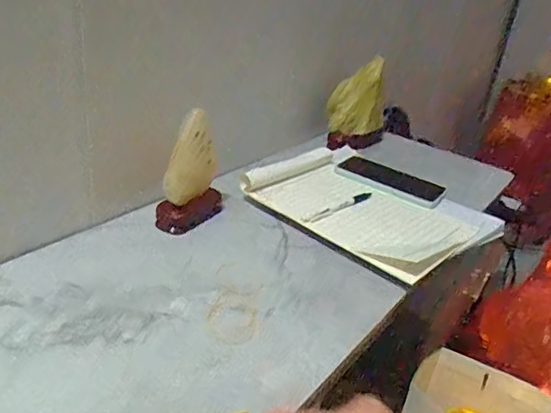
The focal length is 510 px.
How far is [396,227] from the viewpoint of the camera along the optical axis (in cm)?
67.7

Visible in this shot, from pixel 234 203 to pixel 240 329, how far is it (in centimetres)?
24.6

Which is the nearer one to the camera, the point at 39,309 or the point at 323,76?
the point at 39,309

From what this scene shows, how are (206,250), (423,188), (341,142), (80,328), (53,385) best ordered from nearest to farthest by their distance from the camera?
(53,385) < (80,328) < (206,250) < (423,188) < (341,142)

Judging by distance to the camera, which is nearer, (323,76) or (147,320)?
(147,320)

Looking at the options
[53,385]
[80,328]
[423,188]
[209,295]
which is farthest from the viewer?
[423,188]

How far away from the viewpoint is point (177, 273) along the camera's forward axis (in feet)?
1.853

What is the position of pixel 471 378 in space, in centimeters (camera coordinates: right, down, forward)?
(29.1, 25.6, 76.7)

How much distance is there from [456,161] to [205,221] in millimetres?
568

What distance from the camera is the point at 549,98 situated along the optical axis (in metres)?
0.743

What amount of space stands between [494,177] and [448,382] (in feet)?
1.448

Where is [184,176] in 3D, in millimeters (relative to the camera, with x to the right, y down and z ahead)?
(-112, -37, 630)

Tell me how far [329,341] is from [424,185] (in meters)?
0.419

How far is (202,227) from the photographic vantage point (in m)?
0.650

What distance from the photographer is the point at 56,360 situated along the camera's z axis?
43.1cm

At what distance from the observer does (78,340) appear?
0.454 m

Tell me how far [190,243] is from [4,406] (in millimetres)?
275

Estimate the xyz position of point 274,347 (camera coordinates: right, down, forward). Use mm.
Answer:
(-1, 128, 468)

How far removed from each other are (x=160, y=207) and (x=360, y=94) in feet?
1.394

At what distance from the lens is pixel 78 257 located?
1.852ft

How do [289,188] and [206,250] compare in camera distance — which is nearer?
[206,250]

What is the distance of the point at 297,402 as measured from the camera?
0.425 meters

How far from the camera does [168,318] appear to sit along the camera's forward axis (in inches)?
19.25
